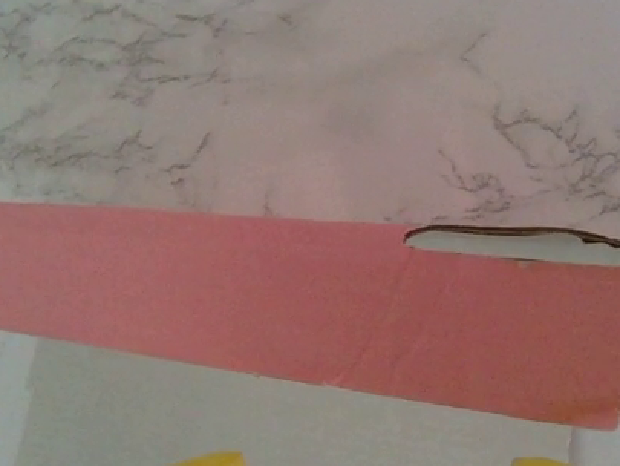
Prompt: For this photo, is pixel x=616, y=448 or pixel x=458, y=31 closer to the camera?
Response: Pixel x=616, y=448.

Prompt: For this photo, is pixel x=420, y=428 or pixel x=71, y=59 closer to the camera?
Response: Pixel x=420, y=428.

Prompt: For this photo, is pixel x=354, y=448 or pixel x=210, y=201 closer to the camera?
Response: Pixel x=354, y=448.

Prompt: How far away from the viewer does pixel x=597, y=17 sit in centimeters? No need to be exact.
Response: 21 centimetres.

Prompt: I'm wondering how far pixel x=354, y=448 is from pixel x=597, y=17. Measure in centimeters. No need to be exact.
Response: 18 centimetres.

